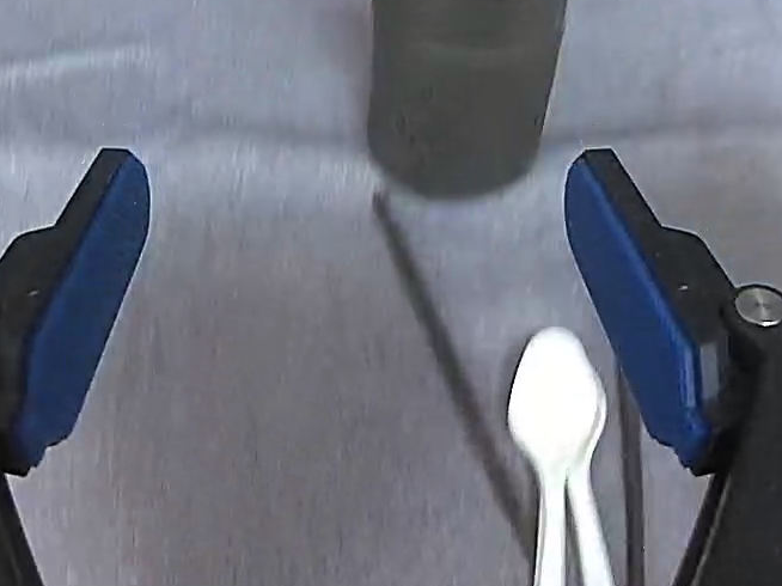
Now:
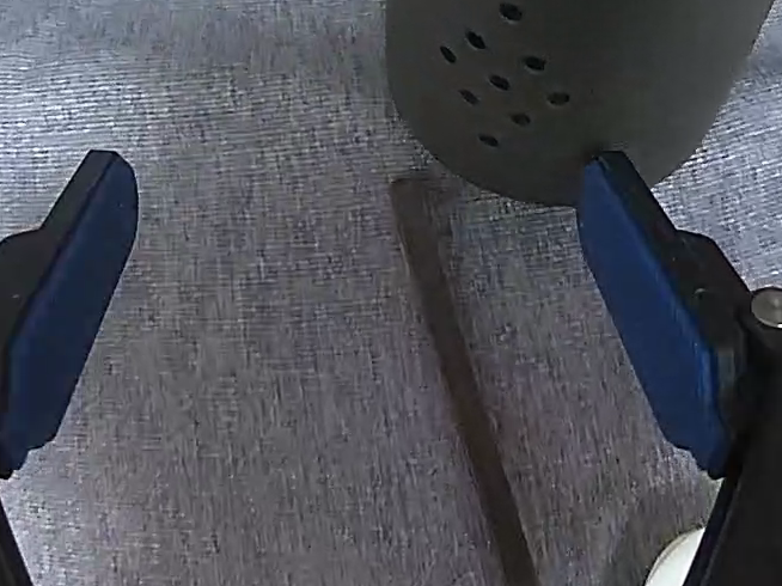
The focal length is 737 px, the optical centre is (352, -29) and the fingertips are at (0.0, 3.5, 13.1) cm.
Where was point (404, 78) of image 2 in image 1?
[379, 143]
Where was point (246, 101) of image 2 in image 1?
[293, 163]
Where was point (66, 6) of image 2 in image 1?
[184, 116]
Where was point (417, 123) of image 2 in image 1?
[389, 168]
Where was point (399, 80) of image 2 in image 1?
[376, 145]
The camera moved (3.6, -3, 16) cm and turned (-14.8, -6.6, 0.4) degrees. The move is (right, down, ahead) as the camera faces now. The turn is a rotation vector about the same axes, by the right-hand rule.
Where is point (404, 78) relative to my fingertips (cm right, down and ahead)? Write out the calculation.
Match in image 1: (379, 143)
Lens distortion: small
Corrected for the turn = (379, 143) rotated by (14.8, 6.6, -0.4) degrees = (464, -50)
Parallax in y = -50 - 78 = -128 px
Pixels from centre = -50 - (-29) = -21 px
Depth = (focal length × move down - pixels from centre × move ahead) / parallax = (737 × (-3) - (-21) × 16) / (-128) = (-2211 - (-336)) / (-128) = -1875 / (-128) = 14.6 cm
Right of the camera = (x - centre x) × depth / focal length = (404 - 352) × 14.6 / 737 = 1.0 cm
Down from the camera = (y - centre y) × depth / focal length = (78 - (-29)) × 14.6 / 737 = 2.1 cm
From the fingertips = (right, down, depth) - fingertips = (1.0, 2.1, 14.6) - (0.0, 3.5, 13.1) = (1.0, -1.4, 1.5) cm
Between the fingers? no
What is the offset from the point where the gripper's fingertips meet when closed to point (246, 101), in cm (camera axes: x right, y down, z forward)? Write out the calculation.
Match in image 1: (293, 163)
Lens distortion: small
Corrected for the turn = (293, 163) rotated by (14.8, 6.6, -0.4) degrees = (380, -32)
Parallax in x = 380 - 246 = 134 px
Pixels from centre = 380 - 352 = 28 px
Depth = (focal length × move right - pixels from centre × move ahead) / parallax = (737 × 3.6 - 28 × 16) / 134 = (2653.2 - 448) / 134 = 2205.2 / 134 = 16.5 cm
Right of the camera = (x - centre x) × depth / focal length = (246 - 352) × 16.5 / 737 = -2.4 cm
Down from the camera = (y - centre y) × depth / focal length = (101 - (-29)) × 16.5 / 737 = 2.9 cm
From the fingertips = (right, down, depth) - fingertips = (-2.4, 2.9, 16.5) - (0.0, 3.5, 13.1) = (-2.4, -0.6, 3.4) cm
Between the fingers? no
